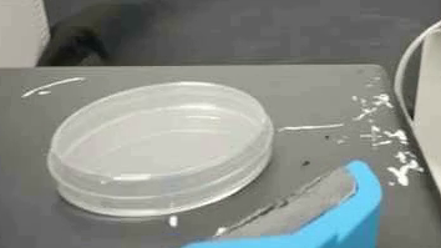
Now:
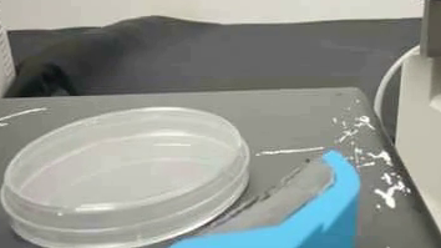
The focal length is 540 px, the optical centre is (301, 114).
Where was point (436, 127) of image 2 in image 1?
out of view
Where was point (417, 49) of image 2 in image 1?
[440, 25]
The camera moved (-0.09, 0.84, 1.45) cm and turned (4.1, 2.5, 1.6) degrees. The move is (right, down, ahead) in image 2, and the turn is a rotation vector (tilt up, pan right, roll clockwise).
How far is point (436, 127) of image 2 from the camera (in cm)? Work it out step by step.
Match in image 1: out of view, so can't triangulate
Estimated depth ≈ 38.4 cm
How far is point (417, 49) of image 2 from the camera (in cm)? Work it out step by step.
Match in image 1: (440, 25)
Lens distortion: small
Without the rotation = (440, 25) rotated by (-4.1, -2.5, -1.6) degrees = (412, 62)
Disparity in y = 62 - 49 = 13 px
Pixels from centre = 62 - 114 = -52 px
Depth = (focal length · move down - pixels from centre · move ahead) / disparity = (540 · 0.84 - (-52) · 1.45) / 13 = (453.6 - (-75.4)) / 13 = 529 / 13 = 40.7 cm
